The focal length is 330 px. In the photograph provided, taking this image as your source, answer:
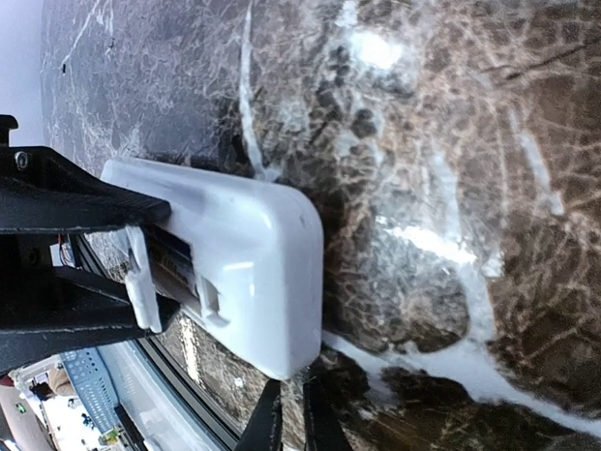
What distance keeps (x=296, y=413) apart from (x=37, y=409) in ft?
10.97

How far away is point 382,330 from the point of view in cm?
7.1

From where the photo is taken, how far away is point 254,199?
0.07m

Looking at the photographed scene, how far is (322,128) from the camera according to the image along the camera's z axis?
0.225ft

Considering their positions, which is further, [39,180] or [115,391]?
[115,391]

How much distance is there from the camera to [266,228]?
62 mm

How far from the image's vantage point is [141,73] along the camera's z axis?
0.12 meters

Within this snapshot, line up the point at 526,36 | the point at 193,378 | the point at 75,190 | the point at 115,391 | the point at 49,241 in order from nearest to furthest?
the point at 526,36
the point at 75,190
the point at 49,241
the point at 193,378
the point at 115,391

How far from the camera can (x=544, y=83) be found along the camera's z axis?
1.48 inches

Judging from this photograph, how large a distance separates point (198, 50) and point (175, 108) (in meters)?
0.03

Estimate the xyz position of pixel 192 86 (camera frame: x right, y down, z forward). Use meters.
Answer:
(-0.035, -0.045, 0.098)

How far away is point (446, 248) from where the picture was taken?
57 mm

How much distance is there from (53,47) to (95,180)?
0.37 m

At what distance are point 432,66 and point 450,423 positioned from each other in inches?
3.01

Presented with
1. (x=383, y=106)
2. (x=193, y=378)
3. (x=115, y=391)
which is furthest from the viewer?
(x=115, y=391)

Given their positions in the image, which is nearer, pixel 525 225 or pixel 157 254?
pixel 525 225

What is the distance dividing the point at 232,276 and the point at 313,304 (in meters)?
0.02

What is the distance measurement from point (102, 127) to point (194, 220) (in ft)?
0.50

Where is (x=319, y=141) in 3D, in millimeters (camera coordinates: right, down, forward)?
(4, -18, 70)

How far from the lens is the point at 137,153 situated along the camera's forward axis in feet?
0.46

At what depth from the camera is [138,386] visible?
30.8 cm

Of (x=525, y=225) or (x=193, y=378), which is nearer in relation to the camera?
(x=525, y=225)

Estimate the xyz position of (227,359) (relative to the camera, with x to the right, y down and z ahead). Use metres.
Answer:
(-0.030, 0.057, 0.130)
